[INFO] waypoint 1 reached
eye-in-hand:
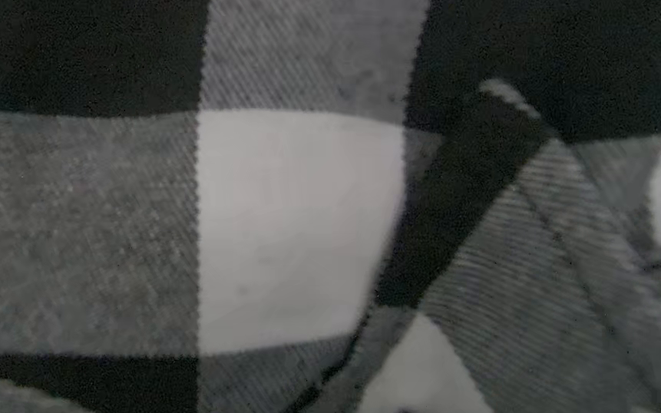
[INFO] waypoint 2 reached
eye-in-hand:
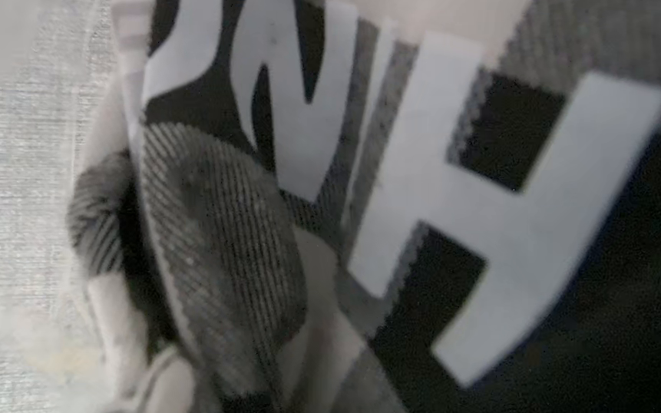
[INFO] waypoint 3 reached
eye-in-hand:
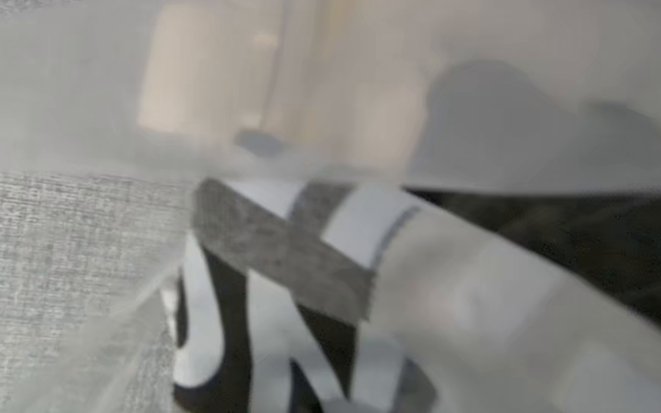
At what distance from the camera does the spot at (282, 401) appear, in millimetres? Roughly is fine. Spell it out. Ninety-six millimetres
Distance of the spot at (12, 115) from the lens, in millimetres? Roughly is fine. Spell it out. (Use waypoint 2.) Six hundred thirty-six millimetres
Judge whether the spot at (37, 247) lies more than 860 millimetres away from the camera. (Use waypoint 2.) Nope
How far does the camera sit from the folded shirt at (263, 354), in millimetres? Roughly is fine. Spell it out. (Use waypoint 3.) Ninety-six millimetres
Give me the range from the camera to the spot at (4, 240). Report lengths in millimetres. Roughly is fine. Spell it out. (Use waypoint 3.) Four hundred sixty-three millimetres
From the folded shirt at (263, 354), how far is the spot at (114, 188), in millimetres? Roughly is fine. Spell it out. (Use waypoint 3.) Four hundred fifty-five millimetres
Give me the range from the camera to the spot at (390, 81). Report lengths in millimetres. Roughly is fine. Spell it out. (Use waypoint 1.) One hundred millimetres
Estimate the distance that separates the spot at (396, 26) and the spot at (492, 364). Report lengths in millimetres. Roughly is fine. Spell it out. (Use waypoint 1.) Sixty-two millimetres
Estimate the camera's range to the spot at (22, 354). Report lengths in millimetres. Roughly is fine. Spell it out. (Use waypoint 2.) Six hundred fifty-four millimetres
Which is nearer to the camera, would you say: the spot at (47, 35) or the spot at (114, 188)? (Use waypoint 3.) The spot at (47, 35)
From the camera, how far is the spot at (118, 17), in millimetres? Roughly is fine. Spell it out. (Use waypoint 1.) Eighty-three millimetres
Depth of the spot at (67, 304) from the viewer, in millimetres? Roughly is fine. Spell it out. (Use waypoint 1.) Eighty-nine millimetres
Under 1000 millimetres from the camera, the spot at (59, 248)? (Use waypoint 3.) Yep
